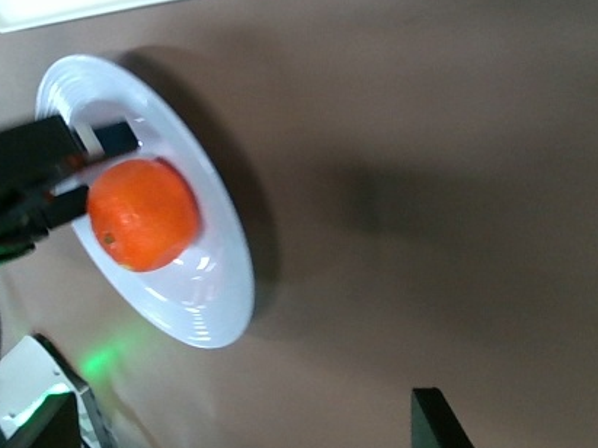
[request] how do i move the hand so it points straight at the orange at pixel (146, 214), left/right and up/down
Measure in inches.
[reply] left by 2.8 and up by 1.0
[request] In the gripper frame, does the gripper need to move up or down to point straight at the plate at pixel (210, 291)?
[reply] down
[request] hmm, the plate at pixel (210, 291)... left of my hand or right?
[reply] left
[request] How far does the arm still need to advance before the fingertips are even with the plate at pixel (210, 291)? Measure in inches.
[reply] 8.7
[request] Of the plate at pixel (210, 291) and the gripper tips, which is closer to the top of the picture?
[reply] the plate at pixel (210, 291)
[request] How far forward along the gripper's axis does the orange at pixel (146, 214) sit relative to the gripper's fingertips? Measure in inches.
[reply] 7.4
